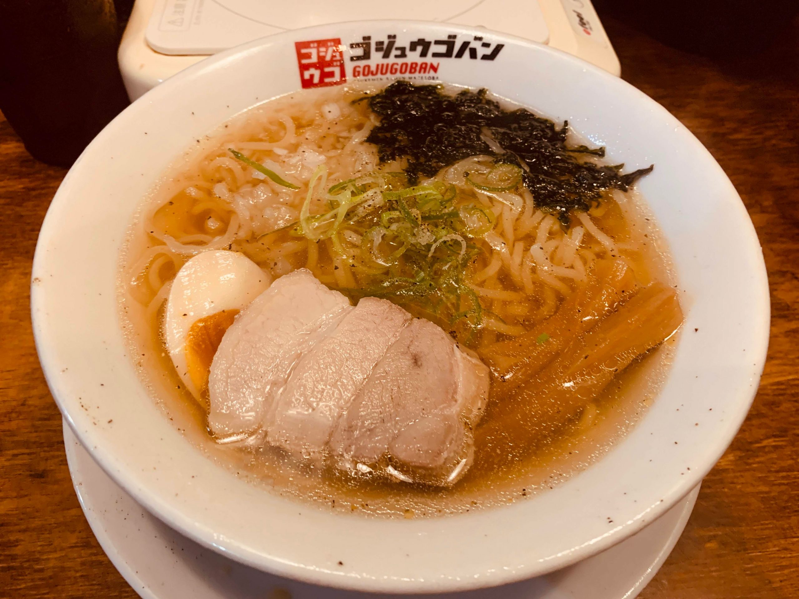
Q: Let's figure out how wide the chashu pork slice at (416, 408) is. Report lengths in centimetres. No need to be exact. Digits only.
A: 4
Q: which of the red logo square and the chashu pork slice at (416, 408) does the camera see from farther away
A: red logo square
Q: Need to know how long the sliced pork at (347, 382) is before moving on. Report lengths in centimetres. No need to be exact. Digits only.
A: 8
